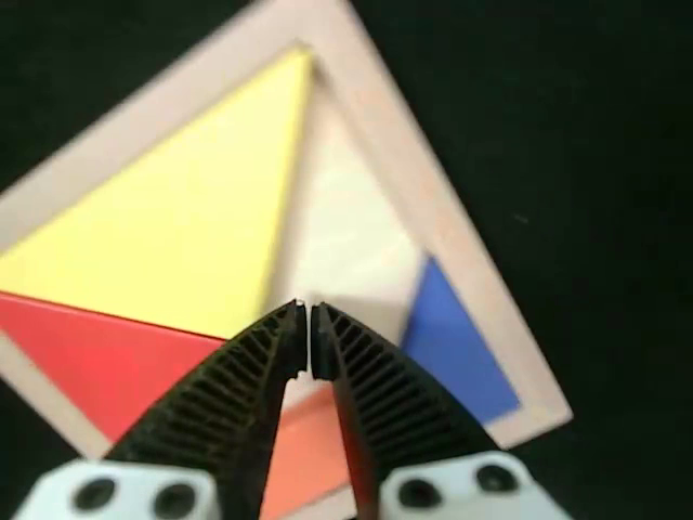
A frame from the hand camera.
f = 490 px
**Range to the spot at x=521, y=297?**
It's about 13.3 cm away.

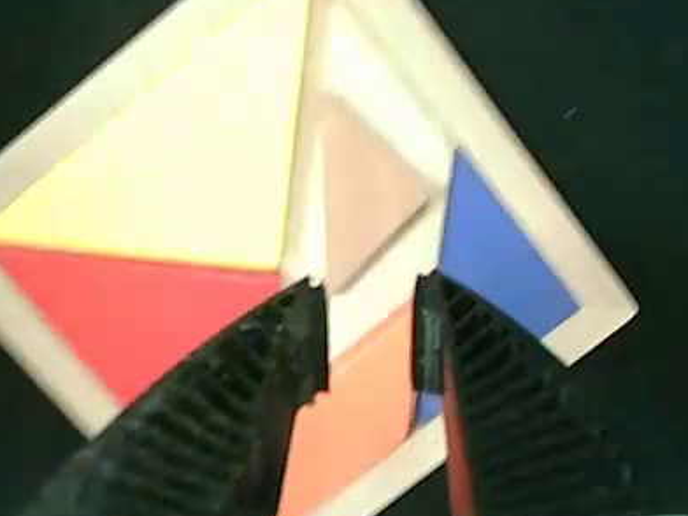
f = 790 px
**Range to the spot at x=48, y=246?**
It's about 19.0 cm away.

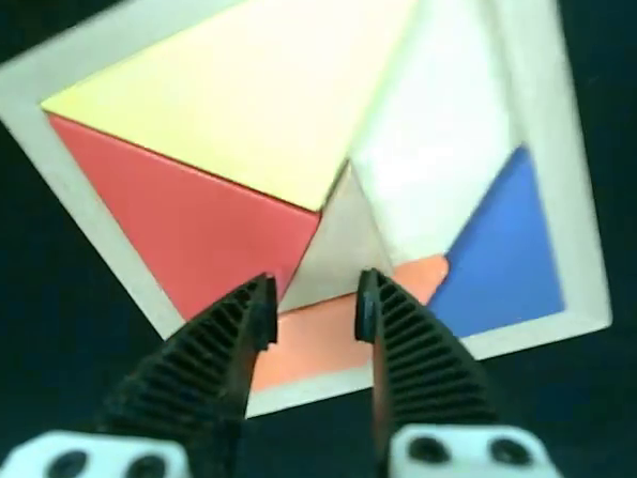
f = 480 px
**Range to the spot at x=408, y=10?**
It's about 10.3 cm away.

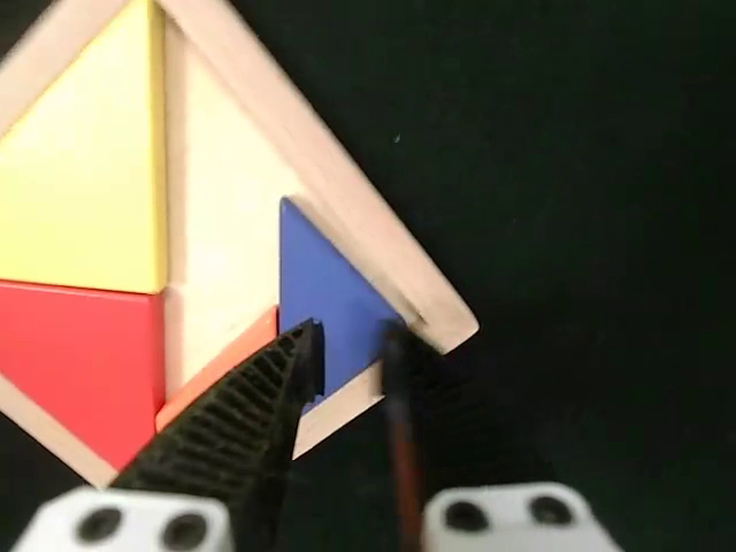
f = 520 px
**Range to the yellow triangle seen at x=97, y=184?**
It's about 13.4 cm away.

